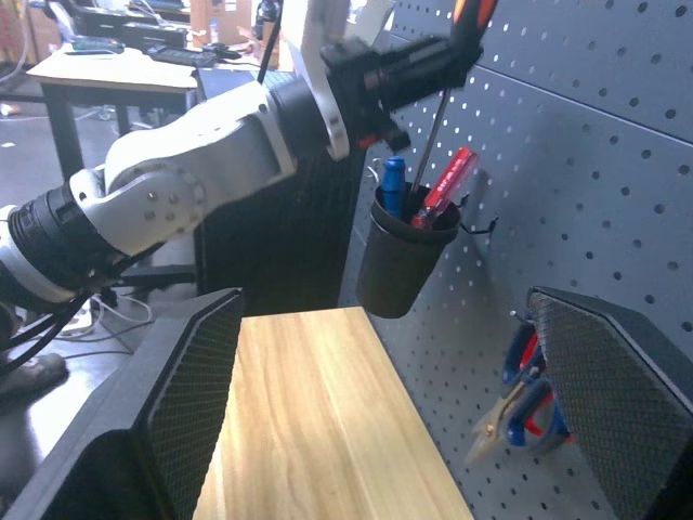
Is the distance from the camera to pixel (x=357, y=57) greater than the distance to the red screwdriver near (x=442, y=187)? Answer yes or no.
No.
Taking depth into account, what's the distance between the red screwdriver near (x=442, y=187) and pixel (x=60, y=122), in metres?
1.154m.
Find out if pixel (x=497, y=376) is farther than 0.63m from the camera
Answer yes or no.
No.
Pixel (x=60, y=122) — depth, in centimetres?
112.2cm.
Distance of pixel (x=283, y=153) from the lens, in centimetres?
24.8cm.
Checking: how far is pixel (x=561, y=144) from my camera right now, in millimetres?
306mm.
